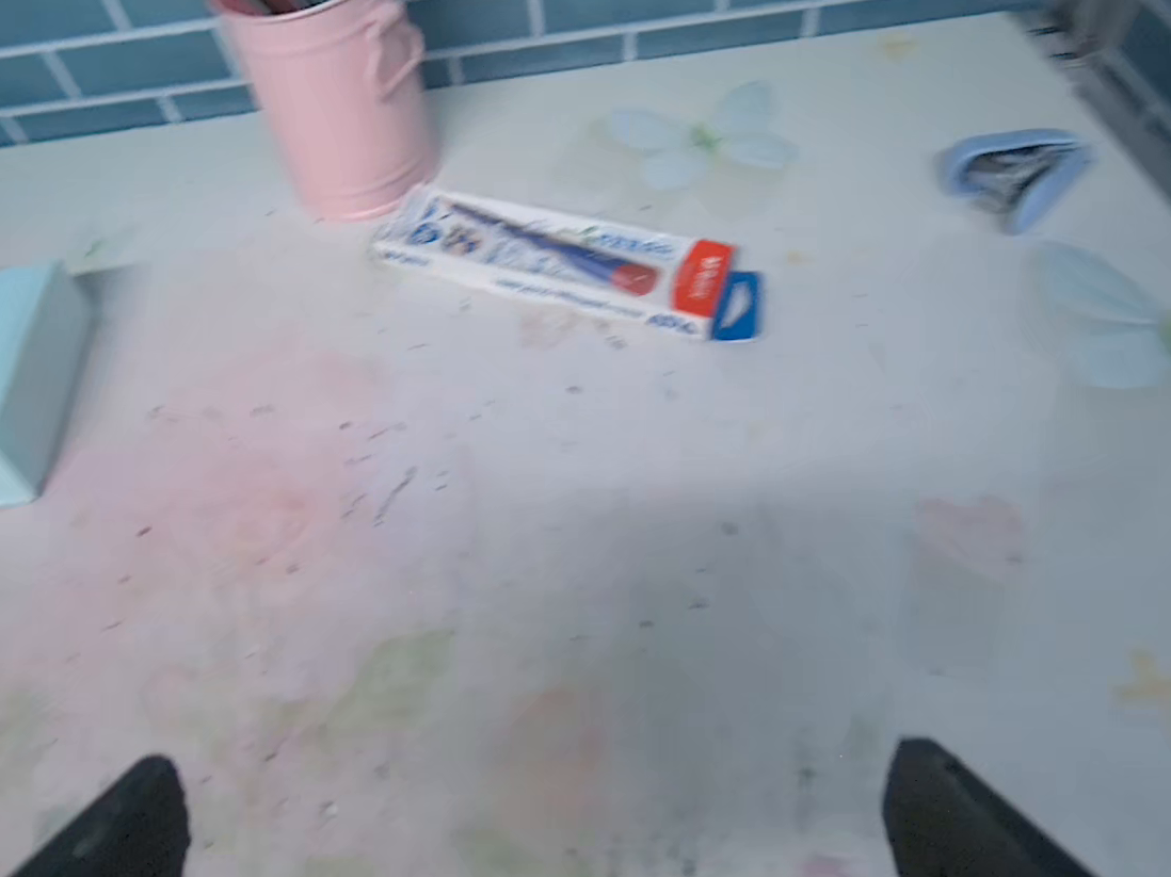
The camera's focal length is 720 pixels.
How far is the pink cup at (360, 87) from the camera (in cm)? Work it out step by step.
True size ≈ 8.6 cm
Edge pixels: (269, 124), (418, 65)
Size in the image = √((418 − 269)² + (124 − 65)²) = 160 px
Distance = focal length × true size ÷ size in the image = 720 × 8.6 ÷ 160 = 38.7 cm
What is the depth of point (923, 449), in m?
0.30
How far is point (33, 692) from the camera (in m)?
0.28
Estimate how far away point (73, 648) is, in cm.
28.9
